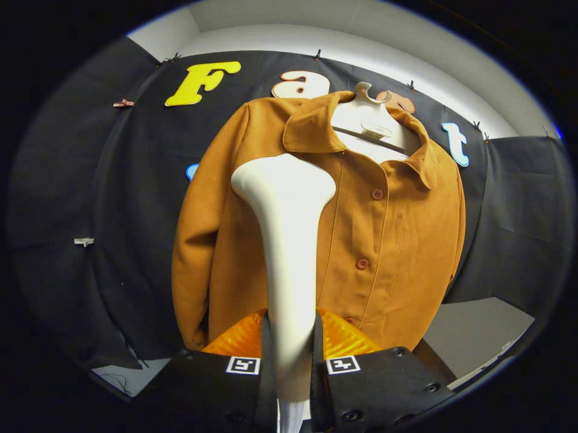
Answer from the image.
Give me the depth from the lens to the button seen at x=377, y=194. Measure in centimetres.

The depth is 22.0 centimetres.

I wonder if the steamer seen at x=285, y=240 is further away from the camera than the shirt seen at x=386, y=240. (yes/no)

No

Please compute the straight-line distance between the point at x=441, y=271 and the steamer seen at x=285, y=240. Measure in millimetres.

I get 265 millimetres.

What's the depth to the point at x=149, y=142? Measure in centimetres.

Depth: 56.2 centimetres.

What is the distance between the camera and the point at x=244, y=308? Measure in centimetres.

It's about 20.6 centimetres away.

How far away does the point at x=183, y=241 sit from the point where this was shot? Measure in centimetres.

Approximately 20.6 centimetres.

